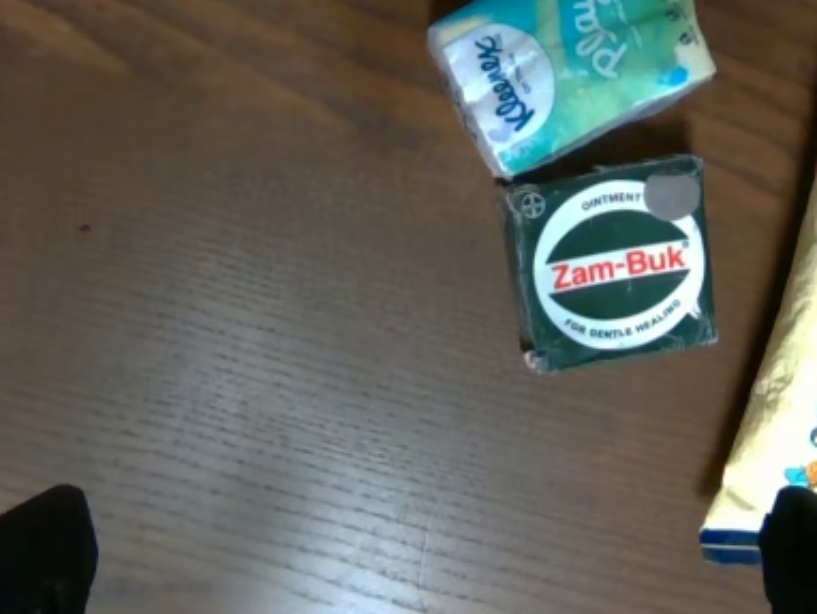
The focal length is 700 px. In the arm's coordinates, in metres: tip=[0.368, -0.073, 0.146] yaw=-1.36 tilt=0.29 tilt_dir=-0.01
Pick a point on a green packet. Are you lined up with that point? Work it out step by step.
Green packet: pixel (572, 50)
Spot straight below the gripper: (392, 302)
Offset right in the image ≈ 0.051 m
Offset up in the image ≈ 0.082 m
Image right, in the arm's axes = (cos(yaw), sin(yaw)) = (cos(-1.36), sin(-1.36)) = (0.209, -0.978)
Image up, in the arm's axes = (-sin(yaw), cos(yaw)) = (0.978, 0.209)
Move = offset right × image right + offset up × image up = 0.051 × (0.209, -0.978) + 0.082 × (0.978, 0.209) = (0.091, -0.033) m
Target = tip + move = (0.368, -0.073) + (0.091, -0.033) = (0.459, -0.106) m
Length of the move = √(0.091² + (-0.033)²) = 0.097 m
Lined up (within 0.02 m)? 0.097 ≥ 0.02, so no
